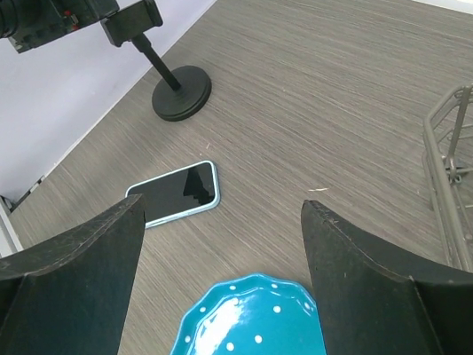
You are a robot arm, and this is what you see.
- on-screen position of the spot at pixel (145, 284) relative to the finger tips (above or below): below
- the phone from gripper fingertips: 36.0 centimeters
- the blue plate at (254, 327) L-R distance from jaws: 3.1 centimeters right
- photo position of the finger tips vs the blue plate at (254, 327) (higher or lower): higher
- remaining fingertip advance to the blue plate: 2.6 centimeters
